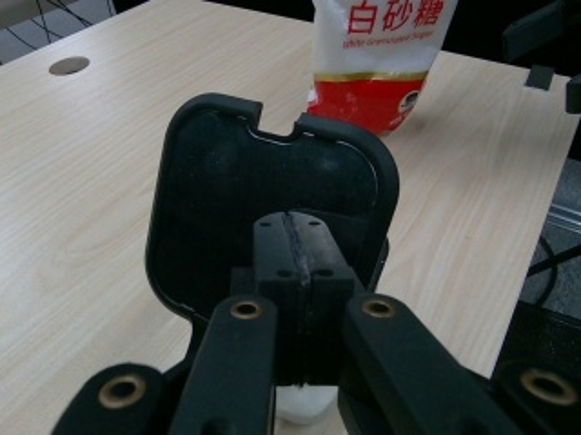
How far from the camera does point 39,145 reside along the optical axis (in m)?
0.352

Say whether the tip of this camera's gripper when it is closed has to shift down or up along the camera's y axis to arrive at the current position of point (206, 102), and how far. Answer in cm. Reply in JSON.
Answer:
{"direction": "up", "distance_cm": 4.5}

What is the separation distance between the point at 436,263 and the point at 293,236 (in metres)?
0.194

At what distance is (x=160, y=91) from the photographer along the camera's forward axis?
0.420m

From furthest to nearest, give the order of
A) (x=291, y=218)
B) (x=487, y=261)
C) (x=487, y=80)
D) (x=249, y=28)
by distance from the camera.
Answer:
(x=249, y=28), (x=487, y=80), (x=487, y=261), (x=291, y=218)

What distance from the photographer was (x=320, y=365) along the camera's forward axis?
84mm

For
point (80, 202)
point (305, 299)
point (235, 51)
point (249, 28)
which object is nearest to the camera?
point (305, 299)

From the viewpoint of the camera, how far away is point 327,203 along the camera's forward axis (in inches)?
4.98

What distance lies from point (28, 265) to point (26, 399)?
0.319ft

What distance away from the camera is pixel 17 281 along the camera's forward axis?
0.247 meters

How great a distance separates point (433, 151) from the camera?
0.347 m

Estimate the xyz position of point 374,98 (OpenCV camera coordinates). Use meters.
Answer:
(0.065, -0.093, 0.313)

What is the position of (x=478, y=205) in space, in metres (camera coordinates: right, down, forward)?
(0.137, -0.009, 0.302)

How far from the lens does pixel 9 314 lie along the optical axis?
23.1cm

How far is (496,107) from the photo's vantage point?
39.5cm

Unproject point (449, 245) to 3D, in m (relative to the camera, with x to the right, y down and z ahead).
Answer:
(0.106, 0.019, 0.276)

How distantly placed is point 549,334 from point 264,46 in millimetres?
454

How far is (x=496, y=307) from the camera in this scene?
244 mm

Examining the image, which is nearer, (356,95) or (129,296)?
(129,296)

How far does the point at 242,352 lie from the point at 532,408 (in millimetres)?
41

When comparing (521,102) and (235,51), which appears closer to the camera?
(521,102)

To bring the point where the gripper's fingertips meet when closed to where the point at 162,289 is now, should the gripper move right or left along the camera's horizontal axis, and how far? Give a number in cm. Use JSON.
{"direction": "left", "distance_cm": 5.0}

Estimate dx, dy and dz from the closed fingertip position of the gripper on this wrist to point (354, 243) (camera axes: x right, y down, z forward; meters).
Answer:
(0.020, 0.001, 0.013)

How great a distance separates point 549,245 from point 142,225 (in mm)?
1098

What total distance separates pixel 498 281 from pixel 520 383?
0.219 m

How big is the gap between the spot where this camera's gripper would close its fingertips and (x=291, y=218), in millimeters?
8

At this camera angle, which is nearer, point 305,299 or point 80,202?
point 305,299
